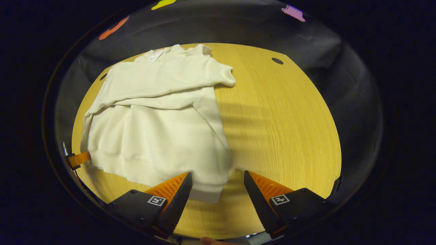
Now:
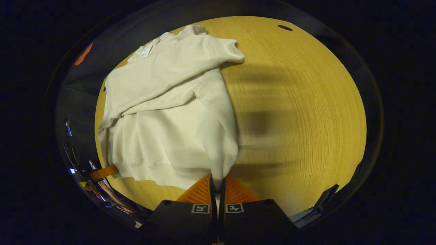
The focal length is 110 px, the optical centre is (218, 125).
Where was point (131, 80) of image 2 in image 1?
[134, 77]
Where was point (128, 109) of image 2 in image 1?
[125, 100]
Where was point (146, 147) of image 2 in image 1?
[130, 138]
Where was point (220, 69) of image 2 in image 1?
[214, 88]
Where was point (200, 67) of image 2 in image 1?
[199, 82]
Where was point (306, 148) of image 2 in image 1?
[276, 160]
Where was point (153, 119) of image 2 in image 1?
[146, 114]
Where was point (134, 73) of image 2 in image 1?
[139, 71]
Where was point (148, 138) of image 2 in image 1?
[135, 130]
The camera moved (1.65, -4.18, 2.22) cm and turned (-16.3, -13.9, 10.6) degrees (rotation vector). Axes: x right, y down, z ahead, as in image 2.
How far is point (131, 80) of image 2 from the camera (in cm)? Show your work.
In image 1: (134, 77)
Lens distortion: too large to triangulate
Depth ≈ 20.2 cm
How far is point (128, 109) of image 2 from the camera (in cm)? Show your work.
In image 1: (125, 100)
Lens distortion: too large to triangulate
Depth ≈ 17.3 cm
